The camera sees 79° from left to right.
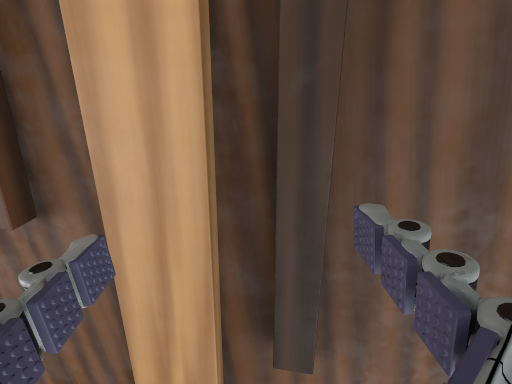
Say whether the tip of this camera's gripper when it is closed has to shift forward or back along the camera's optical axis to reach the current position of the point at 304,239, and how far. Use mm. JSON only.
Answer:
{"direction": "forward", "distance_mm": 159}

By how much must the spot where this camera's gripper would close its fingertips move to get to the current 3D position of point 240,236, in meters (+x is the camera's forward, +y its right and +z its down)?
(0.215, -0.007, 0.029)

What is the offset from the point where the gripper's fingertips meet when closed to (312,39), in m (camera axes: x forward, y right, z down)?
(0.089, 0.055, -0.140)

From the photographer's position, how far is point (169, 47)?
0.269 m

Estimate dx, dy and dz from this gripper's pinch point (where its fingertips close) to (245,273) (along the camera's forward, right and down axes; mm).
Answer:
(234, -1, 78)

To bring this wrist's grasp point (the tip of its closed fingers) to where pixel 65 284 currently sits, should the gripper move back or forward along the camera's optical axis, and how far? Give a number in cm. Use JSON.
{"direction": "back", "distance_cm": 3.4}

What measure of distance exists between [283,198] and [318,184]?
0.036 m

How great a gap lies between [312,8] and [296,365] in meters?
0.379

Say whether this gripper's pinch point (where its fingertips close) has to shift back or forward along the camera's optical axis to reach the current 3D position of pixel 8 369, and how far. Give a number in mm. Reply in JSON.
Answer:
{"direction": "back", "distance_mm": 62}

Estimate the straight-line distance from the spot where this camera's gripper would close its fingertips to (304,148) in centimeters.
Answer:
14.8

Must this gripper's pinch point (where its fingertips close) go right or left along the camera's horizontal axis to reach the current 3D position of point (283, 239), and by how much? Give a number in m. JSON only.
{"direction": "right", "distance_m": 0.039}

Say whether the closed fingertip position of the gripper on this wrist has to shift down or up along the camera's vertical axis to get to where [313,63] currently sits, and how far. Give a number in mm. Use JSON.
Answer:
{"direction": "up", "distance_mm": 124}

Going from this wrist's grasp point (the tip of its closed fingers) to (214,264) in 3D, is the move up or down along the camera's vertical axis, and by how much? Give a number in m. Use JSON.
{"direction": "down", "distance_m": 0.062}

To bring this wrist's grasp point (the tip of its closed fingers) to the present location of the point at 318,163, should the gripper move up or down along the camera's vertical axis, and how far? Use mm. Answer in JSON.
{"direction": "up", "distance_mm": 48}

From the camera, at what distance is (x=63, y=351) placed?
509mm

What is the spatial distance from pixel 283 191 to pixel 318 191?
3.2 centimetres

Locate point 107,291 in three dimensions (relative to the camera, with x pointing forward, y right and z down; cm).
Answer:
(43.7, -21.1, 14.1)

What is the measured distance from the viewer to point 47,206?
0.398 metres

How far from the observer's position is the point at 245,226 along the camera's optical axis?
356mm

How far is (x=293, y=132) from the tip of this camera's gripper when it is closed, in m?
0.148
